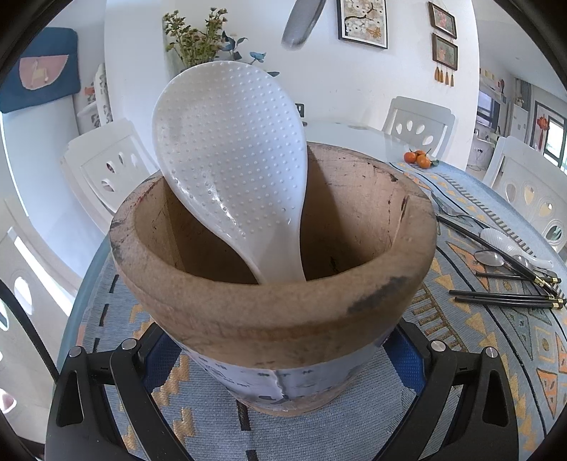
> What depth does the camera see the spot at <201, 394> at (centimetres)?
10.6 centimetres
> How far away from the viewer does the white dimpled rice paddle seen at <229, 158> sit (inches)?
3.3 inches
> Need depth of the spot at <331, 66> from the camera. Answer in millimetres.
761 millimetres
